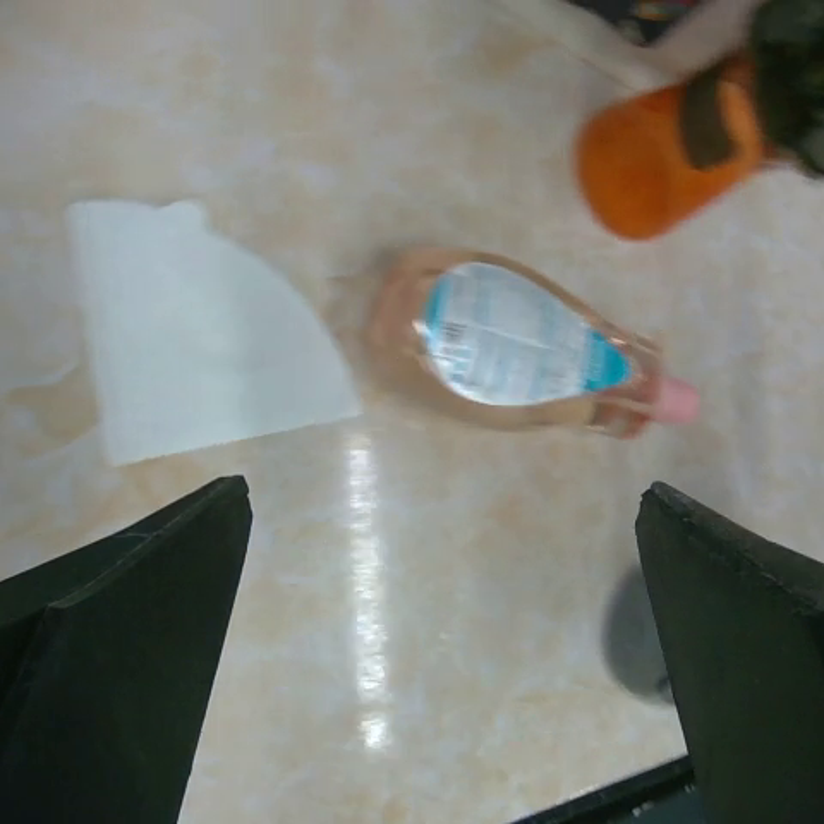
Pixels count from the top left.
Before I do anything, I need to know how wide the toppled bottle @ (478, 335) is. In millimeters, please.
I'd put it at 77 mm.
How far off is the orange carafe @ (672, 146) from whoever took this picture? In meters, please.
0.368 m from the camera.
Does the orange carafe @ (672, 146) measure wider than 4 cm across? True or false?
true
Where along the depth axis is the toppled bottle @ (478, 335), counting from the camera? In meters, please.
Roughly 0.322 m.
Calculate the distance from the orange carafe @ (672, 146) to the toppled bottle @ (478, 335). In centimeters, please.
Best guess: 16.2 cm.
